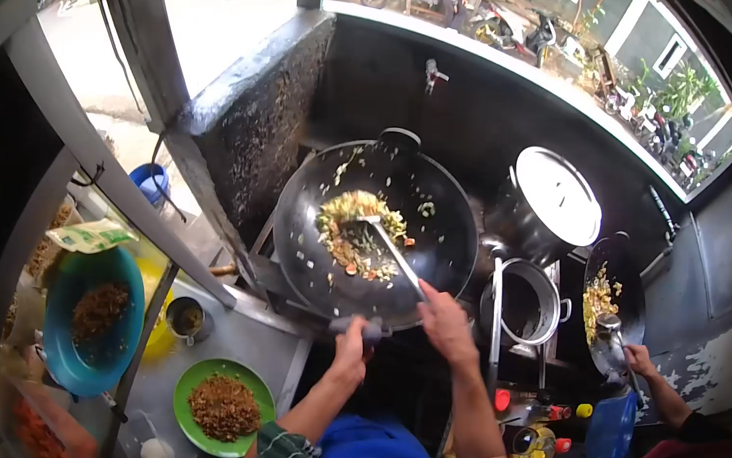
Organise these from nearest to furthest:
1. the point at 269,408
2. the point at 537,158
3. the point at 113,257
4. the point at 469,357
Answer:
1. the point at 113,257
2. the point at 469,357
3. the point at 269,408
4. the point at 537,158

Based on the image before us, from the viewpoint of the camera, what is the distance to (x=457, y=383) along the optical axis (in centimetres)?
40.8

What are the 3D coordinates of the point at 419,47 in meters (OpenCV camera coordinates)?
(0.158, -0.499, 0.712)

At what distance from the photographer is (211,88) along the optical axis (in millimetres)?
460

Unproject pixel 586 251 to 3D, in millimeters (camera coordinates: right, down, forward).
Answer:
(780, 75, 843)

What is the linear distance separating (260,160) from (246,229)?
0.597 feet

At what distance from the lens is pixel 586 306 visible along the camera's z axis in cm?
81.3

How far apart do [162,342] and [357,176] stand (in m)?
0.65

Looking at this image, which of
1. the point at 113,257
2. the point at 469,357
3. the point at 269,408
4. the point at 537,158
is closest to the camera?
the point at 113,257

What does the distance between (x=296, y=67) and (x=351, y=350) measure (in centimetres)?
61.6

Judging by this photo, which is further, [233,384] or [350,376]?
[233,384]

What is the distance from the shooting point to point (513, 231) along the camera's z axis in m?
0.80

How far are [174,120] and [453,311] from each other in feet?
1.88

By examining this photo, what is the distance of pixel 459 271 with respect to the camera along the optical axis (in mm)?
667

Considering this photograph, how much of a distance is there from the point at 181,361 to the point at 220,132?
1.659 ft

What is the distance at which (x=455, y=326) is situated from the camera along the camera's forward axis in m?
0.45

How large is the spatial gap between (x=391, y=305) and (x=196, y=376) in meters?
0.48

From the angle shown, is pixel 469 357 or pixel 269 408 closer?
pixel 469 357

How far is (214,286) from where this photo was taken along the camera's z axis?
48.1 centimetres

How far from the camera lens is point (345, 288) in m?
0.68

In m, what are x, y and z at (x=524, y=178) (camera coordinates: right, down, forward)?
(0.421, -0.133, 0.706)

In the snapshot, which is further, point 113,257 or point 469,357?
point 469,357

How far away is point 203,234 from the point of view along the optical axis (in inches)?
59.97
